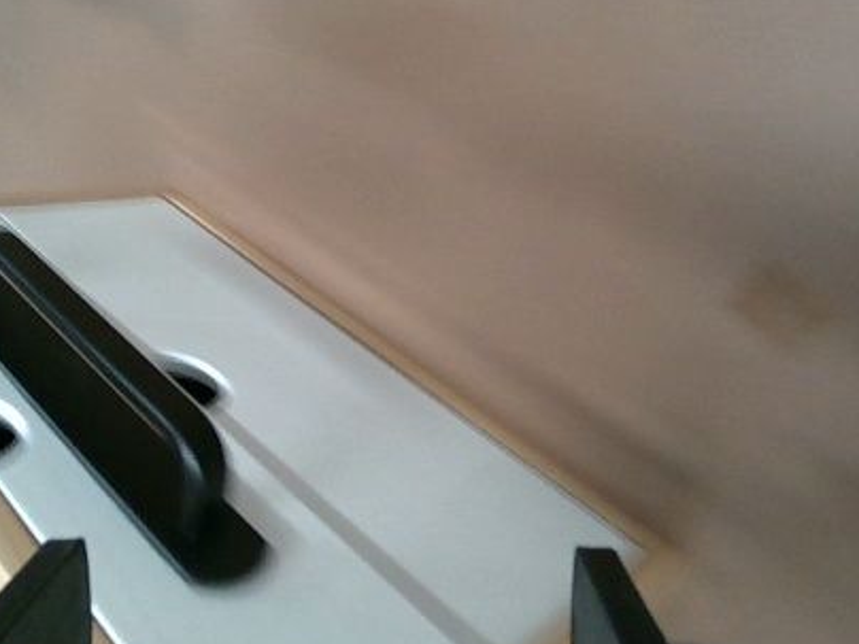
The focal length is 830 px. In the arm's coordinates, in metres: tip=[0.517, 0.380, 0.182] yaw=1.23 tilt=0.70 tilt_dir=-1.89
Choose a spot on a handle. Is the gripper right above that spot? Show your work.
Handle: pixel (120, 413)
Spot straight below the gripper: (677, 371)
Error right in the image ≈ -0.114 m
Error up in the image ≈ 0.002 m
Image right, in the arm's axes = (cos(yaw), sin(yaw)) = (cos(1.23), sin(1.23)) = (0.334, 0.942)
Image up, in the arm's axes = (-sin(yaw), cos(yaw)) = (-0.942, 0.334)
Move = error right × image right + error up × image up = -0.114 × (0.334, 0.942) + 0.002 × (-0.942, 0.334) = (-0.040, -0.107) m
Target = tip + move = (0.517, 0.380) + (-0.040, -0.107) = (0.477, 0.273) m
Length of the move = √((-0.040)² + (-0.107)²) = 0.114 m
Lined up (within 0.02 m)? 0.114 ≥ 0.02, so no
